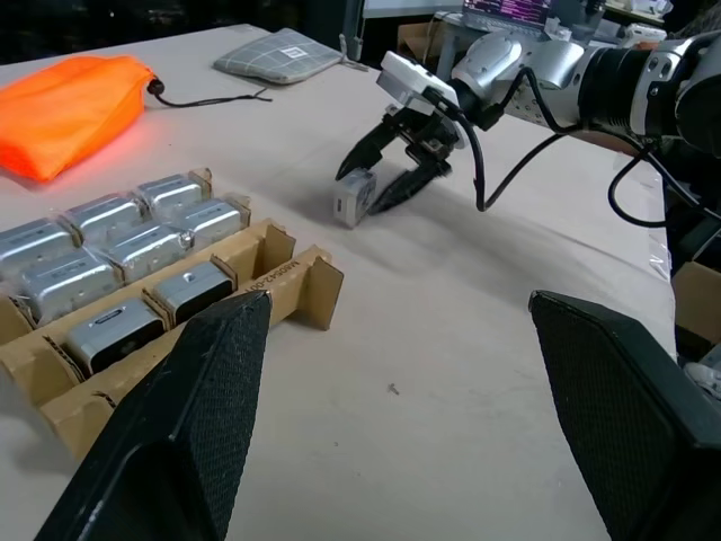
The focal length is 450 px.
### At what distance from the camera does the point at (192, 476) appear? Reply in plain English.
Looks like 60 mm.

### Who is nearer to the camera, the point at (711, 121) or the point at (410, 219)? Reply in plain English.
The closer one is the point at (711, 121).

### distance from camera to the point at (34, 160)? Reply in plain English.
Estimated at 359 mm.

### please estimate depth for the stored cameras at (119, 240)
Reply in plain English.
Roughly 262 mm from the viewpoint.

### I want to know how far the point at (77, 257) is from the camera. Reply in plain English.
244 mm, roughly.

### I want to know how far the point at (306, 61) is from the camera. Reply in plain English.
Depth: 686 mm.

